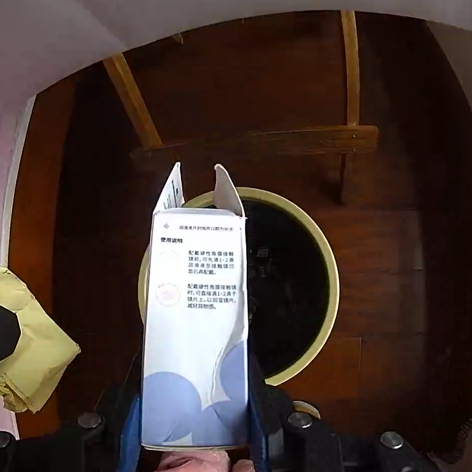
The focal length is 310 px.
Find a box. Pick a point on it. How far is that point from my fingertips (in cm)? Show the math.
Where the fingertips would meet: at (198, 364), depth ≈ 12.9 cm
Box: at (194, 339), depth ≈ 9.4 cm
Forward = object depth - fingertip depth = 9.4 - 12.9 = -3.5 cm
Right of the fingertips ≈ -0.1 cm
Down from the fingertips ≈ -1.8 cm
Distance = sqrt(forward^2 + right^2 + down^2) = sqrt((-3.5)^2 + (-0.1)^2 + (-1.8)^2) = 3.9 cm
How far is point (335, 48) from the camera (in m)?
0.57
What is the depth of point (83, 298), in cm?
72.1
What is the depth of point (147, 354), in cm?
9.2
